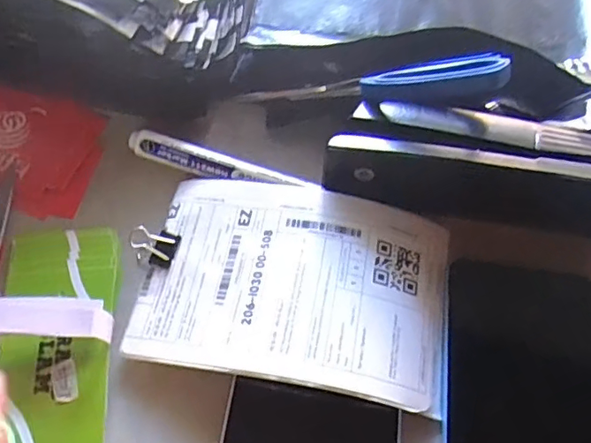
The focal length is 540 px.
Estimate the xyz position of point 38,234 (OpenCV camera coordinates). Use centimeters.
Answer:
(-13.6, 0.7, 28.5)

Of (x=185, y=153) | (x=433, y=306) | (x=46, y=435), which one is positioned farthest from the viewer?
(x=185, y=153)

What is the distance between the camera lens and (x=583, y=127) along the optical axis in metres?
0.28

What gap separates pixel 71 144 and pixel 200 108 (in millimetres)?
78

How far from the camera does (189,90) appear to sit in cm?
30.6

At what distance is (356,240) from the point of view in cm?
27.1

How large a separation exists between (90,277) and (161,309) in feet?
0.14

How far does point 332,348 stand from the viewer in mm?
243

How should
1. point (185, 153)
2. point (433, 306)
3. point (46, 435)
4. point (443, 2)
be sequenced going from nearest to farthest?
point (46, 435)
point (433, 306)
point (185, 153)
point (443, 2)

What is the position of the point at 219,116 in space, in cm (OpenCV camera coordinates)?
(-4.6, -6.4, 32.6)

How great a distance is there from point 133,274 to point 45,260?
4.4 centimetres

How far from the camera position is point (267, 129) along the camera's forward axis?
12.79 inches

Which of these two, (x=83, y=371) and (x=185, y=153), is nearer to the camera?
(x=83, y=371)

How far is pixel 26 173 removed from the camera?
0.994ft

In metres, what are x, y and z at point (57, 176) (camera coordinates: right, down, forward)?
(-0.134, -0.026, 0.305)

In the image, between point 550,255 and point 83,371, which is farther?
point 550,255

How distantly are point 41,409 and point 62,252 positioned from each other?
78mm

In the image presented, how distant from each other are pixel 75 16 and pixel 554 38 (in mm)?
284

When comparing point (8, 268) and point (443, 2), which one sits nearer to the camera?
point (8, 268)

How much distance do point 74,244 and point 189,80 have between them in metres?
0.11

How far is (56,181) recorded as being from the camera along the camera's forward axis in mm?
303

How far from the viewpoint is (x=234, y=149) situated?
0.32 m

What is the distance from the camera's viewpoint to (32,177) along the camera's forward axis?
30.2 cm
